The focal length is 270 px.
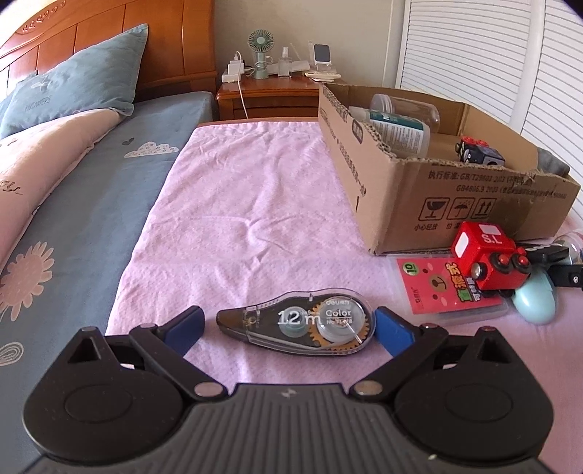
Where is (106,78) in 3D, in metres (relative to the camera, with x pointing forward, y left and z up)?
(0.591, 0.578, 0.525)

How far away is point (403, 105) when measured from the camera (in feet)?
0.995

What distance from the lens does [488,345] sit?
0.072m

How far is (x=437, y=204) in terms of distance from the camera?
0.154 metres

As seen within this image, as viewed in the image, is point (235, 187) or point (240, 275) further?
point (235, 187)

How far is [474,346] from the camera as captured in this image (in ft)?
0.228

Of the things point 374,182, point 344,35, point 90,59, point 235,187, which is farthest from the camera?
point 344,35

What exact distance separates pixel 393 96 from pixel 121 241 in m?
0.423

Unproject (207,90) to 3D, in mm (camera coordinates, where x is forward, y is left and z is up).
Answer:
(868, 306, 577)

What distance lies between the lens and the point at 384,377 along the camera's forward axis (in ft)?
0.204

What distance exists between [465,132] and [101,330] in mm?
564

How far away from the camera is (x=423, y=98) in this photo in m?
0.322

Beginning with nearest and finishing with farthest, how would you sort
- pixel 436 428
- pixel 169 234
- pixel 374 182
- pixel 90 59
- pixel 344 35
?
pixel 436 428, pixel 374 182, pixel 169 234, pixel 90 59, pixel 344 35

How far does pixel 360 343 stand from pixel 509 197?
159mm

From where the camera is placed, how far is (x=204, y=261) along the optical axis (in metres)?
0.183

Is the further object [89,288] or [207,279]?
[89,288]

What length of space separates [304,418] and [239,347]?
9.8cm

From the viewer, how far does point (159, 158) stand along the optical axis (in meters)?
0.483

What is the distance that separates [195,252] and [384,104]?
283mm

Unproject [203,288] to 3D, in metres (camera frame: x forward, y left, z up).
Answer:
(0.168, 0.055, -0.028)

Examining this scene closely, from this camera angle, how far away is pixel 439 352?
0.076 meters

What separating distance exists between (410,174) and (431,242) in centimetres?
6.7

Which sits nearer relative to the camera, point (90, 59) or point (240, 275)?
point (240, 275)
